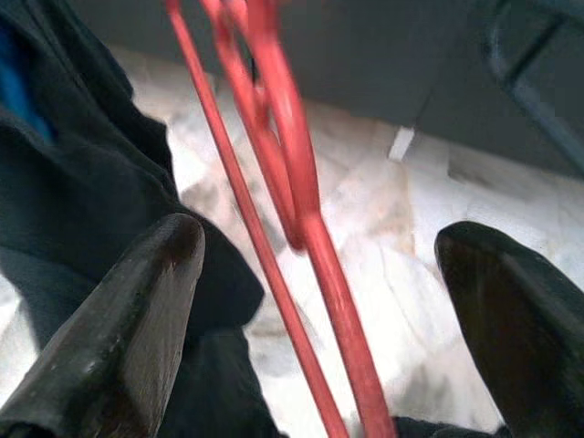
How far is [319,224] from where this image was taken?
97 millimetres

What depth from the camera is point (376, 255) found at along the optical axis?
0.865m

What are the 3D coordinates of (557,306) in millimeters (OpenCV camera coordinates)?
(44, 15, 61)

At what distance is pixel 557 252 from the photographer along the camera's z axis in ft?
2.888

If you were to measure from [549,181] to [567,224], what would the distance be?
13.4 cm

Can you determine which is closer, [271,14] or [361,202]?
[271,14]

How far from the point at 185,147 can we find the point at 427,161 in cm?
65.5

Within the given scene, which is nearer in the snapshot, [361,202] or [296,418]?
[296,418]

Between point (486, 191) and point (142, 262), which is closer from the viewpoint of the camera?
point (142, 262)

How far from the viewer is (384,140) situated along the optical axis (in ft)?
3.385

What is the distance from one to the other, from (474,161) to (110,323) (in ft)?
3.602

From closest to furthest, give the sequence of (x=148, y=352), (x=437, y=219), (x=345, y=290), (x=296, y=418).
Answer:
(x=148, y=352), (x=345, y=290), (x=296, y=418), (x=437, y=219)

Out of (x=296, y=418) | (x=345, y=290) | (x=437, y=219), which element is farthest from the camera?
(x=437, y=219)

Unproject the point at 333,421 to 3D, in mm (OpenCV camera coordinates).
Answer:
(14, 72, 130)

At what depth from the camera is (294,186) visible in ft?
0.313

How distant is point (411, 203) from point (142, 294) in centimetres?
93.1

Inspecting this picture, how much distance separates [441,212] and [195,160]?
0.646m

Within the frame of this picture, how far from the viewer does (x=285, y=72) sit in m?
0.092

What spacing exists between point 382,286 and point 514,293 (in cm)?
79.0

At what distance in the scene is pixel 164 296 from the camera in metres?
0.070

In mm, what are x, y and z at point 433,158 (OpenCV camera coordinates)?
(386, -161, 1009)

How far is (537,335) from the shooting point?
0.063 metres

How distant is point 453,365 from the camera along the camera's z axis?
0.749 meters
